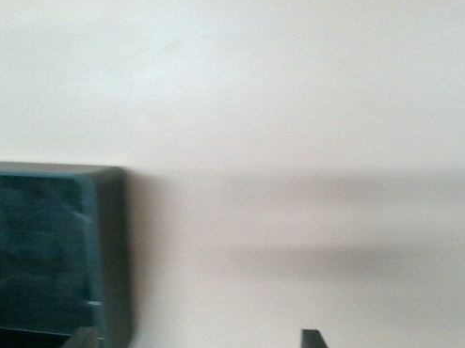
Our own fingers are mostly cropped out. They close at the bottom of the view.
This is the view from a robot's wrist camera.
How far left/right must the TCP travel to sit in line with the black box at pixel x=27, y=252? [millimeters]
Left 215 mm.
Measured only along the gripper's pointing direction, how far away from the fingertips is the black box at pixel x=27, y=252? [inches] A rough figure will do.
10 in.
